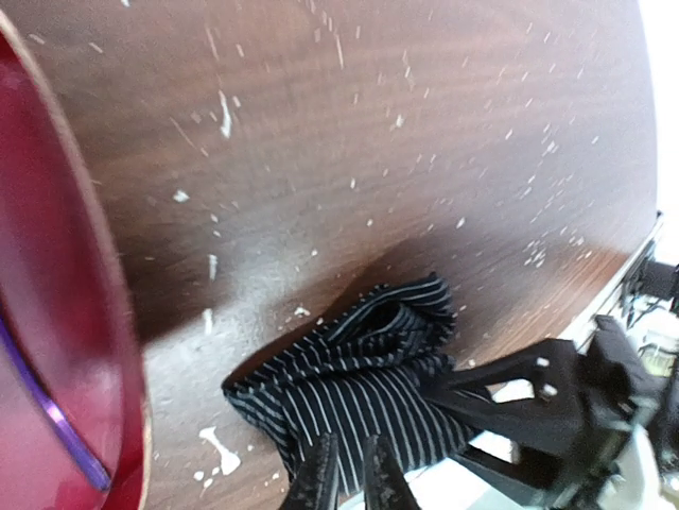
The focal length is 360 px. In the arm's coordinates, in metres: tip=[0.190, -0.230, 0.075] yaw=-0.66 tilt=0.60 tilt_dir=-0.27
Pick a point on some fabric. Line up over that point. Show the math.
Fabric: at (347, 381)
Going straight down, the gripper lands at: (273, 360)
Offset right in the picture ≈ 0.026 m
Offset up in the picture ≈ -0.009 m
Picture right, in the arm's axes = (cos(yaw), sin(yaw)) = (cos(-0.66), sin(-0.66)) = (0.790, -0.613)
Picture up, in the arm's axes = (-sin(yaw), cos(yaw)) = (0.613, 0.790)
Move = offset right · picture right + offset up · picture up = 0.026 · (0.790, -0.613) + (-0.009) · (0.613, 0.790) = (0.015, -0.023) m
Target = tip + move = (0.190, -0.230) + (0.015, -0.023) = (0.205, -0.253) m
Length of the move = √(0.015² + (-0.023)²) = 0.027 m
Lined up already (within 0.02 m)? 0.027 ≥ 0.02, so no
